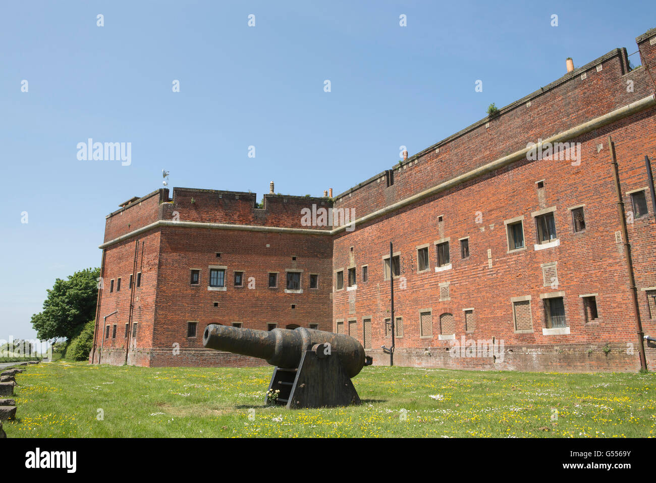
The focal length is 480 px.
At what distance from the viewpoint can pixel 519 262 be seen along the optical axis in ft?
61.4

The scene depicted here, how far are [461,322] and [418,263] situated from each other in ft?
12.6

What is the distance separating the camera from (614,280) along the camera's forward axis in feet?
50.9

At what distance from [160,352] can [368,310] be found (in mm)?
11884

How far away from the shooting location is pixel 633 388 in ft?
35.7

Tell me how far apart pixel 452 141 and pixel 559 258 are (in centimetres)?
784

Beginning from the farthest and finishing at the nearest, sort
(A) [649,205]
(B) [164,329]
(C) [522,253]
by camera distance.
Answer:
(B) [164,329]
(C) [522,253]
(A) [649,205]

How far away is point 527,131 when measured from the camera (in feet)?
62.8

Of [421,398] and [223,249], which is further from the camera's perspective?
[223,249]

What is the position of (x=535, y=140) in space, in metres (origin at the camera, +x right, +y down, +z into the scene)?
(8.07, -3.92, 18.81)

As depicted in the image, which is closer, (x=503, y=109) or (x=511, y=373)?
(x=511, y=373)

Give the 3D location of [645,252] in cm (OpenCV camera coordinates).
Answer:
(972, 33, 1477)

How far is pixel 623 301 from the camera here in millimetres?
15180

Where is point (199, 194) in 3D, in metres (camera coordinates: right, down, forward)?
(-7.85, -2.85, 29.52)

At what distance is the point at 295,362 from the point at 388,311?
54.4ft

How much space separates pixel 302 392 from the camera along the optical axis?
28.6 ft

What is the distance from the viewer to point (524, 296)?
18328 mm

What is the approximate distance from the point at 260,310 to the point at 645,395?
21925 mm

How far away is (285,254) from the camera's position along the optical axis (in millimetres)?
30031

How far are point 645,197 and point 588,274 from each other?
9.79 ft

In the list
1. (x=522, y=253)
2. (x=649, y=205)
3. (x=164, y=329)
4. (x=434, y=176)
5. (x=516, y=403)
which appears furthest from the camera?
(x=164, y=329)

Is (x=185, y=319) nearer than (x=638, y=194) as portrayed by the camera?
No
